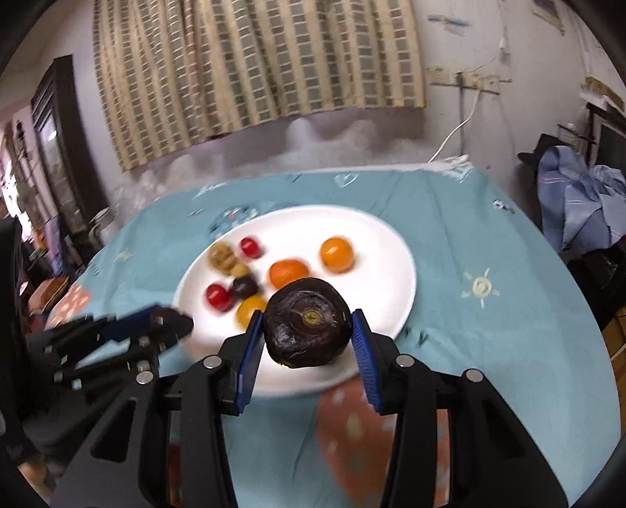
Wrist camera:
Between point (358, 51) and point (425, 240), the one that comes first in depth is point (425, 240).
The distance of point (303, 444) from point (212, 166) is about 113 centimeters.
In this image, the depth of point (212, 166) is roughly 101 centimeters.
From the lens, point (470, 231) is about 26 centimeters away.
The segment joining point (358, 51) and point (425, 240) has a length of 66 centimeters.
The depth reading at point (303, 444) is 14 centimeters.
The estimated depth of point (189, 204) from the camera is 52 centimeters.
